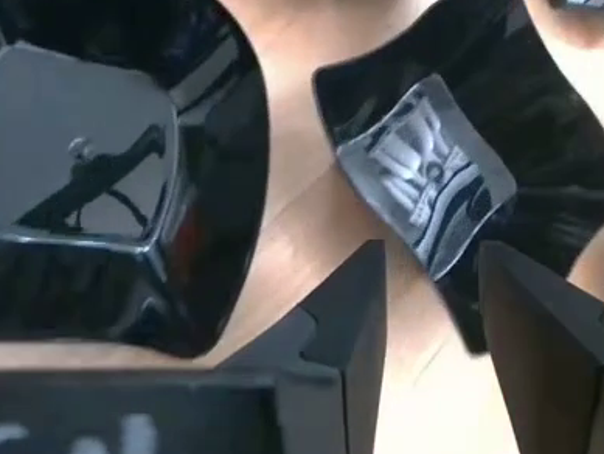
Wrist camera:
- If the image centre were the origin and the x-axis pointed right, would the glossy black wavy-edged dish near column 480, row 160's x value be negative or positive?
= positive
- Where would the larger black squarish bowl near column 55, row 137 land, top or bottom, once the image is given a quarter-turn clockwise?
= top
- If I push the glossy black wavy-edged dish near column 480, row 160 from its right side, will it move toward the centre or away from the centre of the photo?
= toward the centre
